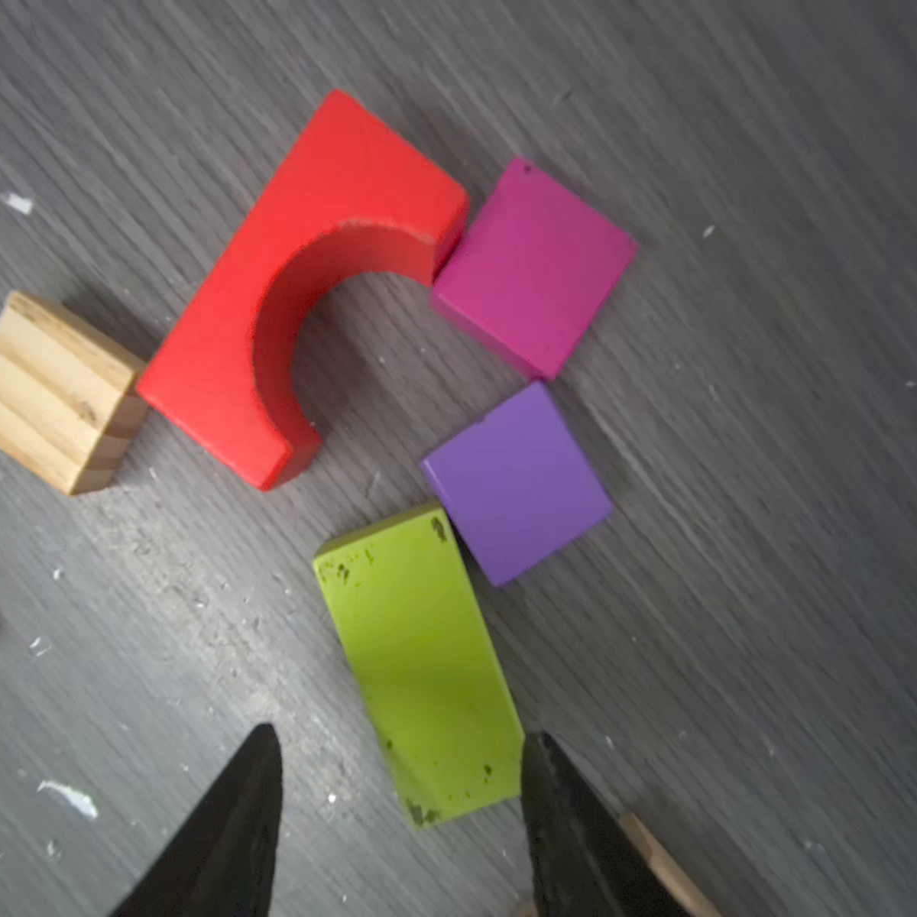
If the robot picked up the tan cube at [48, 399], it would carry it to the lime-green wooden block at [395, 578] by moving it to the right in the frame.
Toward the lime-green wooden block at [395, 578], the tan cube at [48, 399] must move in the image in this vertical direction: down.
